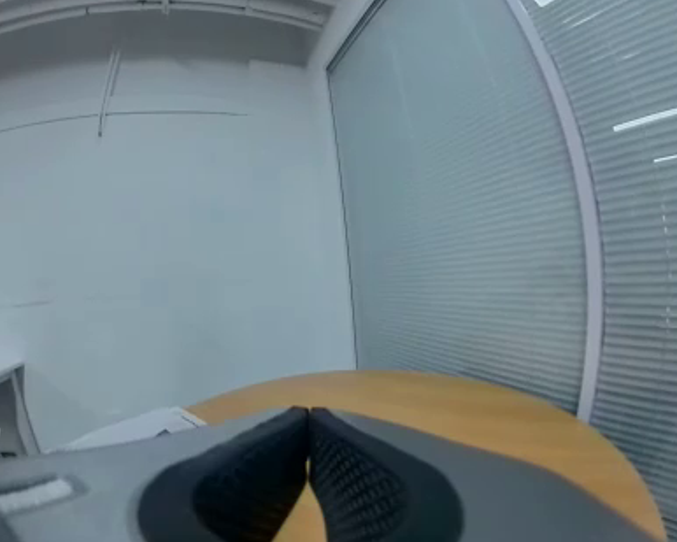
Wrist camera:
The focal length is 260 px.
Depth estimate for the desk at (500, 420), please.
~0.49 m
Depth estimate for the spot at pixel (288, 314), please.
~1.54 m
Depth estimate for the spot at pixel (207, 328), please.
~1.33 m
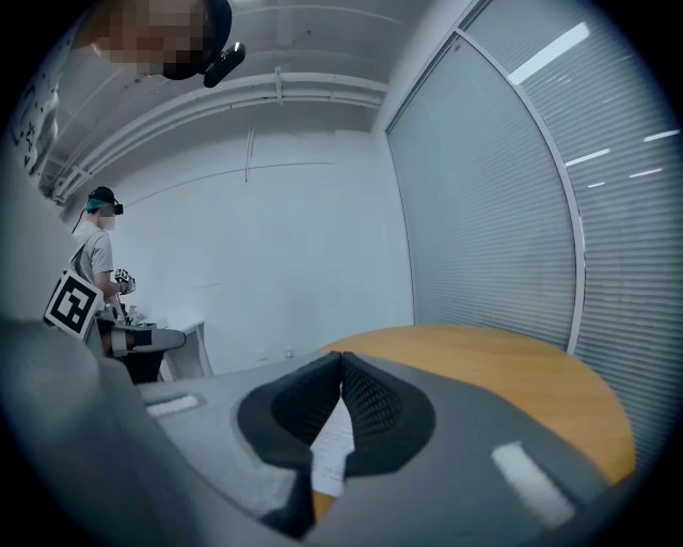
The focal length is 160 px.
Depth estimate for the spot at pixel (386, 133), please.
~1.28 m
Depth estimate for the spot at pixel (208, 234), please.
~1.23 m
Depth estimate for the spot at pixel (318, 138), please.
~1.46 m
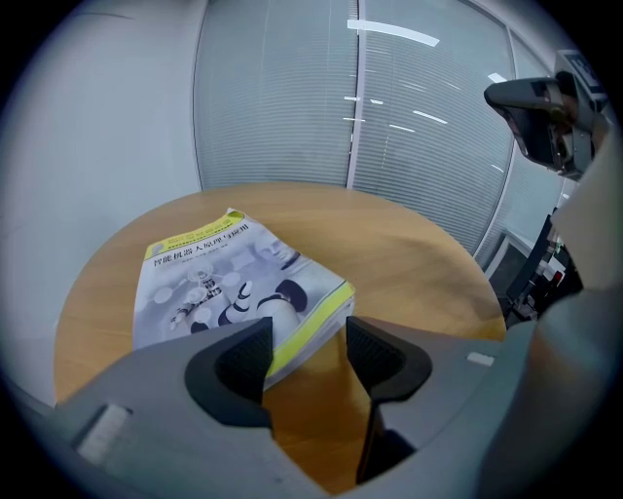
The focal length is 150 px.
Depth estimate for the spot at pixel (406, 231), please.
~0.31 m
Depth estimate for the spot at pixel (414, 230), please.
~0.32 m
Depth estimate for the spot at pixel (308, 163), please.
~0.77 m
